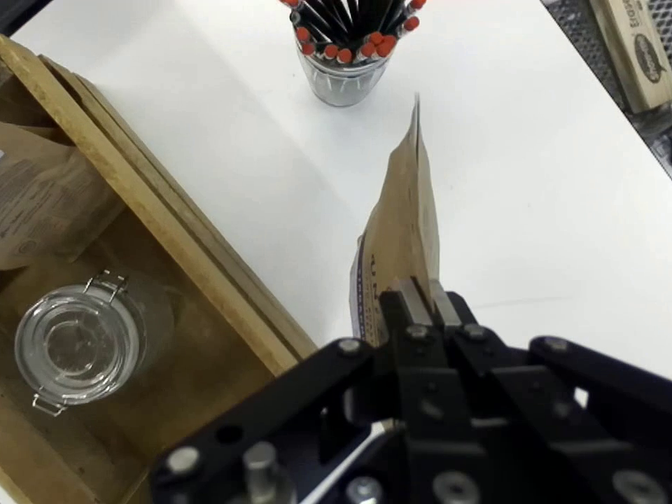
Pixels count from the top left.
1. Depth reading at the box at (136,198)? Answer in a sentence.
In camera coordinates, the box at (136,198) has a depth of 33.4 cm.
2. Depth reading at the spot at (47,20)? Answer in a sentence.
The estimated depth of the spot at (47,20) from the camera is 45.9 cm.
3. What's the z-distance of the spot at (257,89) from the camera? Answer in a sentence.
The distance from the camera to the spot at (257,89) is 46.8 cm.
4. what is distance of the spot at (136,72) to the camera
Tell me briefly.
The spot at (136,72) is at a depth of 46.4 cm.
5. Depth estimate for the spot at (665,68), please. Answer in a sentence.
The z-distance from the camera to the spot at (665,68) is 53.5 cm.
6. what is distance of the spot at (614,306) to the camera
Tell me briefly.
The depth at the spot at (614,306) is 49.1 cm.
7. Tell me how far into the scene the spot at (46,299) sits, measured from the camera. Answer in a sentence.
In camera coordinates, the spot at (46,299) has a depth of 37.4 cm.
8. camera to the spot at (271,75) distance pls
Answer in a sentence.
From the lens, the spot at (271,75) is about 46.7 cm away.
